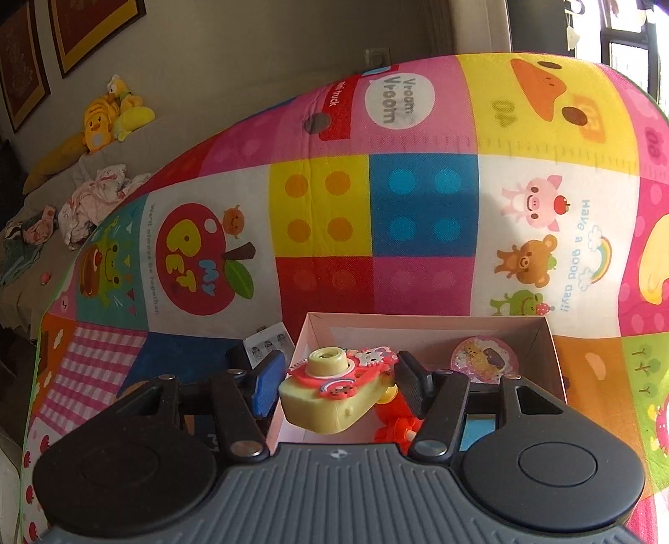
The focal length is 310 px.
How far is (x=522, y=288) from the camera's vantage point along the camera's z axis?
284 mm

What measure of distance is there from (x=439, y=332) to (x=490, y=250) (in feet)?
0.334

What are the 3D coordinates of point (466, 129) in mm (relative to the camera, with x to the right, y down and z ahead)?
(120, -142, 247)

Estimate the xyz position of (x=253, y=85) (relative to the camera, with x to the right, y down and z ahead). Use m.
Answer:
(-0.300, -0.695, 0.917)

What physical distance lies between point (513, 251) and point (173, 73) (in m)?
1.328

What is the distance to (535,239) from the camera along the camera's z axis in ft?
0.845

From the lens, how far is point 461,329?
0.763 ft

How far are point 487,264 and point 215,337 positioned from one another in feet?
1.022

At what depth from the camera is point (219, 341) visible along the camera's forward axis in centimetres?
34.1

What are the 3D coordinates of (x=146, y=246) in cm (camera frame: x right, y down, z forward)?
(-24.8, -4.6, 34.9)

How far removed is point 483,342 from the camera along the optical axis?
228 mm

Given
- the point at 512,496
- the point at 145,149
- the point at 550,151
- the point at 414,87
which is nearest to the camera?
the point at 512,496

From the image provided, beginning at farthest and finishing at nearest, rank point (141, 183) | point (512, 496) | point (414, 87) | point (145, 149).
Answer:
point (145, 149) → point (141, 183) → point (414, 87) → point (512, 496)

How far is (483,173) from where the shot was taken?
0.250 meters

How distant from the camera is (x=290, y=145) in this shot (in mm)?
294

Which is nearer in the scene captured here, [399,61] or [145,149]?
[399,61]

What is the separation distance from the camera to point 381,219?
28.3 centimetres

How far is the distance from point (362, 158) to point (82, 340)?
501mm

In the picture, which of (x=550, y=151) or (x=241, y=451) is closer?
(x=241, y=451)

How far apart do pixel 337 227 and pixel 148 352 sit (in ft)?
0.941

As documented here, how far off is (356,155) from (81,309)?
19.64 inches

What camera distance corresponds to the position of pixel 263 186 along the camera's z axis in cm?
30.1

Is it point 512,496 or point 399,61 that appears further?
point 399,61
